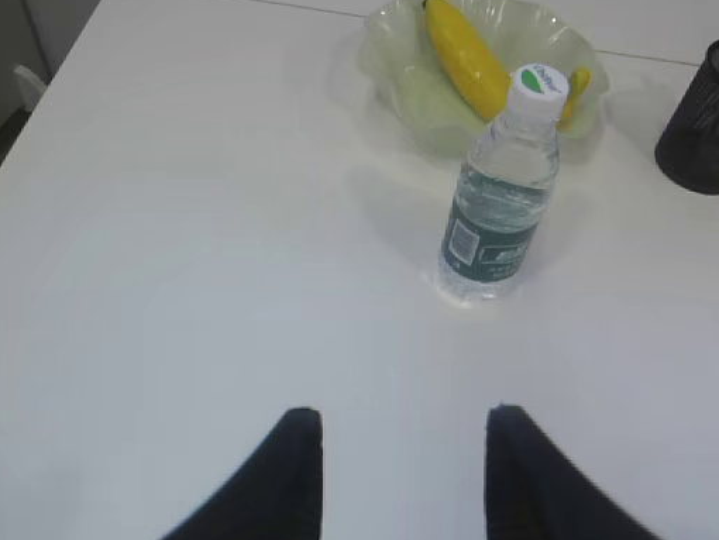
<question>Estimate how far the spot at (x=171, y=79) lies from the spot at (x=481, y=28) in the physical scene. Round it.</question>
<answer>Somewhere around 29 centimetres.</answer>
<question>What's the camera depth reading for the spot at (x=171, y=79)? Round it.</question>
<answer>It's roughly 63 centimetres from the lens.</answer>
<question>What's the as-the-crow-flies distance from the spot at (x=578, y=243) to the spot at (x=112, y=292)? Round it.</question>
<answer>Best guess: 35 centimetres.</answer>
<question>I need the actual distance from the spot at (x=532, y=186) to the spot at (x=240, y=379), not the on-screen one. Round it.</question>
<answer>22 centimetres</answer>
<question>What's the range from the camera to the spot at (x=578, y=243)? Round it.</question>
<answer>Roughly 55 centimetres.</answer>
